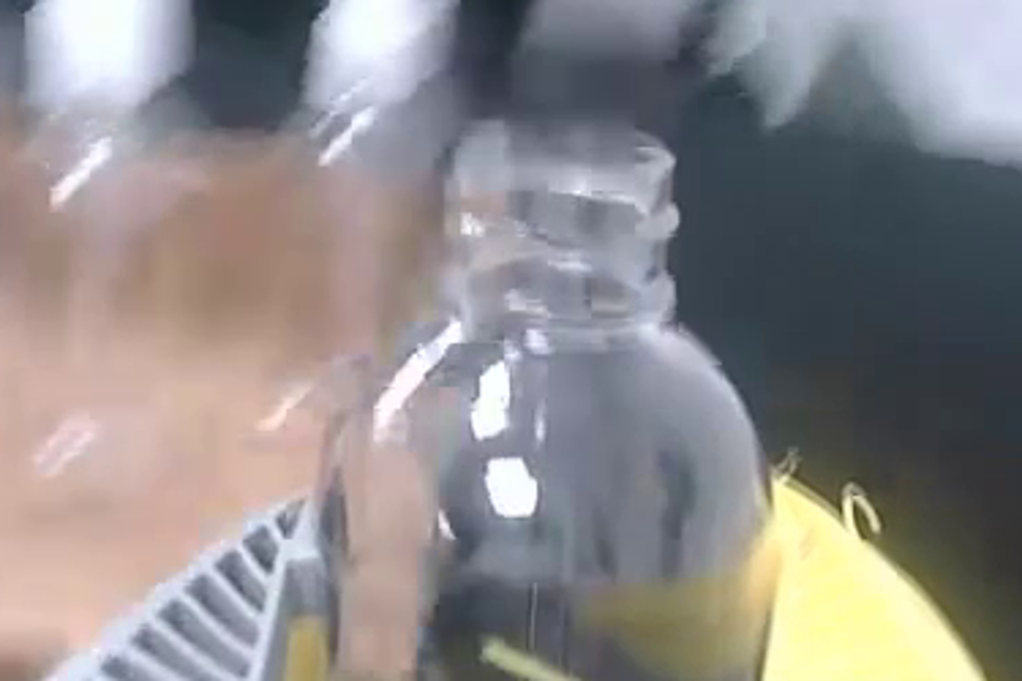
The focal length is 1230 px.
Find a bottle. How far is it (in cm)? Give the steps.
Pixel: (543, 499)
Endpoints: (324, 545), (771, 557)
Size in pixels = sqrt((771 - 324)**2 + (557 - 545)**2) = 447 px
Actual size ~ 4.0 cm
Depth = focal length * actual size / size in pixels = 1230 * 4.0 / 447 = 11.0 cm
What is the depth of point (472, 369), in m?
0.106
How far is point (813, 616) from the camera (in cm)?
10.6
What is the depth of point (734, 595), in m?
0.107
